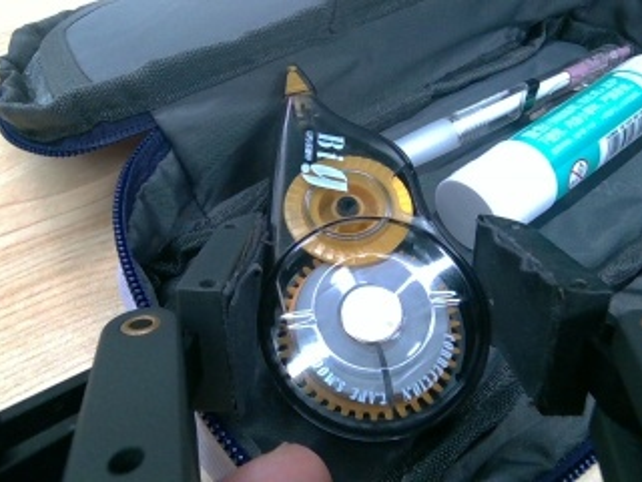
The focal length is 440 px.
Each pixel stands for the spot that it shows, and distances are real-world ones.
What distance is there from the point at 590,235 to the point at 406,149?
66 millimetres

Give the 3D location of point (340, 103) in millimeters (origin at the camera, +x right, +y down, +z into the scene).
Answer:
(7, -47, 148)

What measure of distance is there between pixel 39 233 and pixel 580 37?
0.221 m

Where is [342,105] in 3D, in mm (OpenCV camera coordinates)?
(7, -46, 149)

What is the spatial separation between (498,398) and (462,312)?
30 mm

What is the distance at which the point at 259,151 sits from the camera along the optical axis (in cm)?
13.9

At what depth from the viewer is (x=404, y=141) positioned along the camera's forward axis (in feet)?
0.490

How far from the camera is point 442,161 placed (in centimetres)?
15.2

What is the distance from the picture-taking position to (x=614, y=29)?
172mm

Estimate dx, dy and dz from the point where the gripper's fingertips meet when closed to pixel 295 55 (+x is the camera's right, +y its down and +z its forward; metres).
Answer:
(-0.019, -0.058, 0.020)

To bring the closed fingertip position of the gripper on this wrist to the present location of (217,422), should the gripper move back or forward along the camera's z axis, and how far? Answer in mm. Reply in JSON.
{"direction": "back", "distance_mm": 31}

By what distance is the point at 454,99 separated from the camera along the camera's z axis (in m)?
0.166

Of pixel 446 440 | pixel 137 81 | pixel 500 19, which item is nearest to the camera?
pixel 446 440

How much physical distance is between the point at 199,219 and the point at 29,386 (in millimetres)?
66

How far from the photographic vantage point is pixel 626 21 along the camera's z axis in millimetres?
168

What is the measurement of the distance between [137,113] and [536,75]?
150 millimetres

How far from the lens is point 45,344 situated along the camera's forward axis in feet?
0.421

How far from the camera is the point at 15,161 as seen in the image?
0.156 m

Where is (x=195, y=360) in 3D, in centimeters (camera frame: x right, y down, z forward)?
(-2.0, 1.9, 7.0)

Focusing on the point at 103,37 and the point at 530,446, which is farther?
the point at 103,37

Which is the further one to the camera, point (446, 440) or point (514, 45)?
point (514, 45)

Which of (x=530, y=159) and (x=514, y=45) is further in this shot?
(x=514, y=45)

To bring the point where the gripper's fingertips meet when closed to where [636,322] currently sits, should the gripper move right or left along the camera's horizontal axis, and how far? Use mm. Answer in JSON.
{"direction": "right", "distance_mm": 35}

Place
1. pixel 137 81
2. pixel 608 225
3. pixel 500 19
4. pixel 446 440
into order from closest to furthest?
pixel 446 440 → pixel 137 81 → pixel 608 225 → pixel 500 19

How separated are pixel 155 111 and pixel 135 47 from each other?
0.111 ft

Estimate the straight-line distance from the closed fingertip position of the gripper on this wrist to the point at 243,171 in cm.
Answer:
5.2

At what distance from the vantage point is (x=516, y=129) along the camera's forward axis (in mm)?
158
